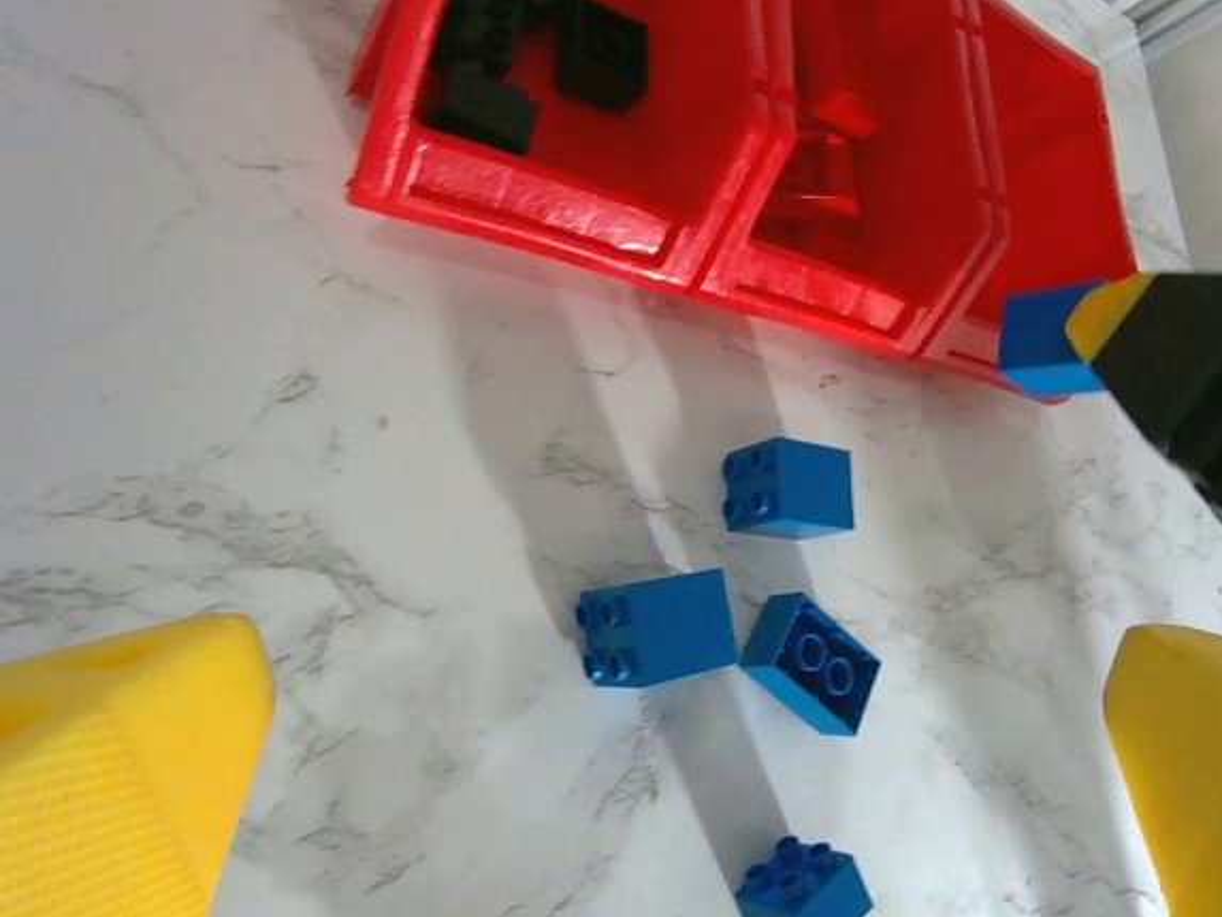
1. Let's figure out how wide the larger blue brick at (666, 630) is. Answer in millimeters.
31
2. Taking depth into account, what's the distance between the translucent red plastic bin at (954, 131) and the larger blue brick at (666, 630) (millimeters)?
246
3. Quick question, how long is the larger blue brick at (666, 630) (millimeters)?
48
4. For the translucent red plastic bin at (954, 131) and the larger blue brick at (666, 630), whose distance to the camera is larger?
translucent red plastic bin
